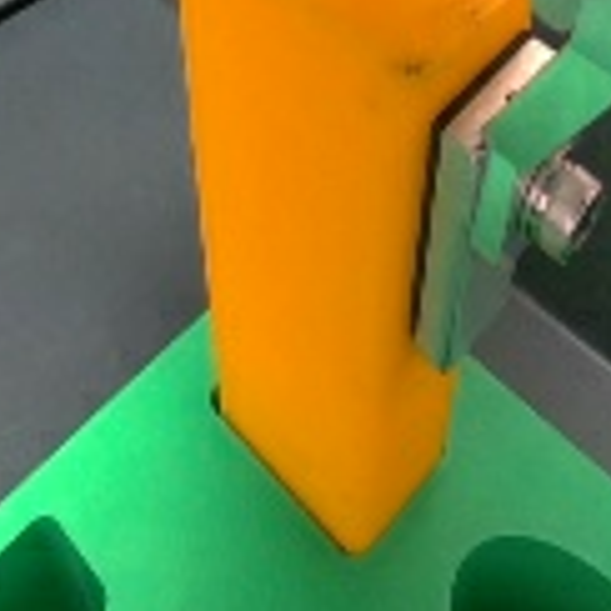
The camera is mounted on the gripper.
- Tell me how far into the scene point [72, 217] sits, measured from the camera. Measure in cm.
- 31.4 cm or so.
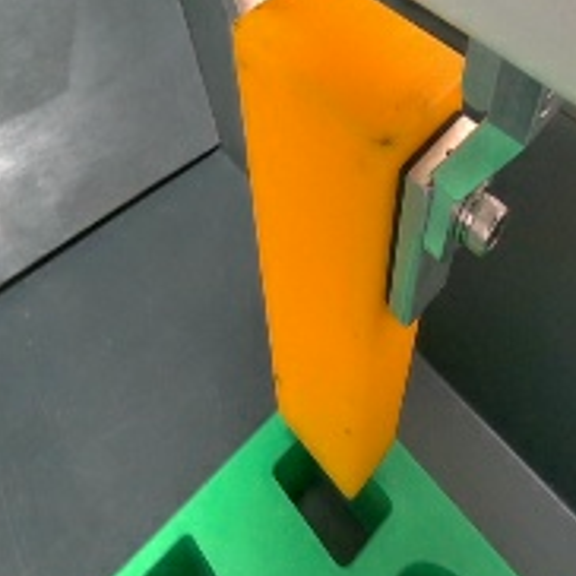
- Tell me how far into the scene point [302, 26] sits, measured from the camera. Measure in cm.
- 12.9 cm or so.
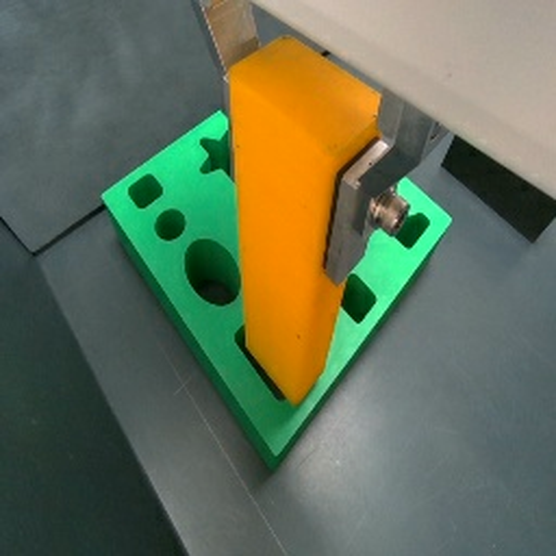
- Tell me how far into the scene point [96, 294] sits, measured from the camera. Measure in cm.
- 32.1 cm or so.
